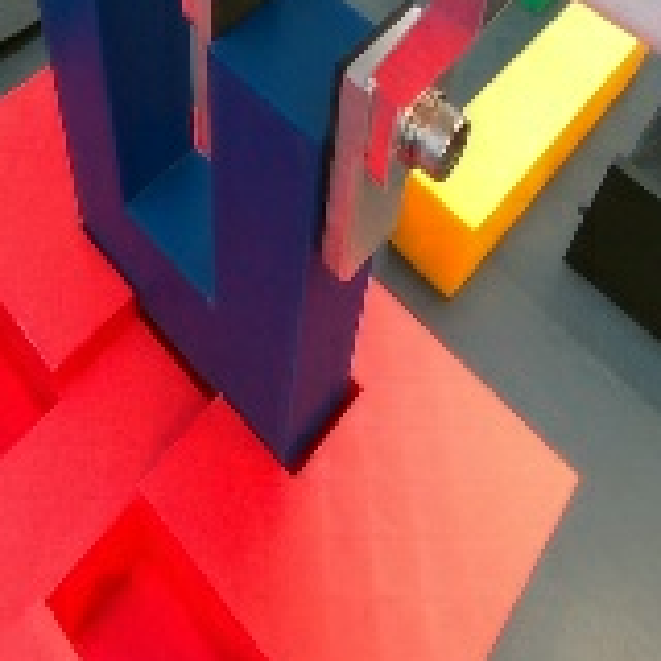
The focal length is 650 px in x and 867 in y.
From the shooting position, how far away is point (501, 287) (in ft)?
1.03

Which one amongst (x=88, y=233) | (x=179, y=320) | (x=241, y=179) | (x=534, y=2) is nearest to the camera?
(x=241, y=179)

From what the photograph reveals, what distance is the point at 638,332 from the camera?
0.31m

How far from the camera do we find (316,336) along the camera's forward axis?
0.17m

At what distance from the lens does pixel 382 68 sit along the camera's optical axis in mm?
112

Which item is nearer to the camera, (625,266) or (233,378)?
(233,378)

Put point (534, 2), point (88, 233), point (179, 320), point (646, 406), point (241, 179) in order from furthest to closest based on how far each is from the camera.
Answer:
point (534, 2) > point (646, 406) > point (88, 233) > point (179, 320) > point (241, 179)

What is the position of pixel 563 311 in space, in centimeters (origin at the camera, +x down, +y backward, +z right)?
(-0.7, -31.3, 10.7)

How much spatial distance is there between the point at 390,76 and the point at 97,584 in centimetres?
15.3

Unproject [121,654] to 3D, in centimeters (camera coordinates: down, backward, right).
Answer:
(7.9, -20.5, -6.8)

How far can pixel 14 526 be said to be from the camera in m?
0.18

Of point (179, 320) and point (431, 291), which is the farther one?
point (431, 291)

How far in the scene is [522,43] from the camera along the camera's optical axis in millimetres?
406

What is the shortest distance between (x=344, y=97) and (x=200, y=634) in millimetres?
149

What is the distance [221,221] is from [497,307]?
182mm

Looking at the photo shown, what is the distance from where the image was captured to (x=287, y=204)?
0.14m

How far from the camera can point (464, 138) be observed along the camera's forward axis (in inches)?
4.71

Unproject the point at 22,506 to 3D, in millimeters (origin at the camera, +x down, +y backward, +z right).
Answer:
(39, -184, -92)

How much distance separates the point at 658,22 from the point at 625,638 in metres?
0.22

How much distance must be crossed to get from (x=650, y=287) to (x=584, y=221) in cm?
3.5

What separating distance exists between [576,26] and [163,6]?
0.847 feet

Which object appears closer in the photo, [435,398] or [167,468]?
[167,468]

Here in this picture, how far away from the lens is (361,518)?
192 millimetres
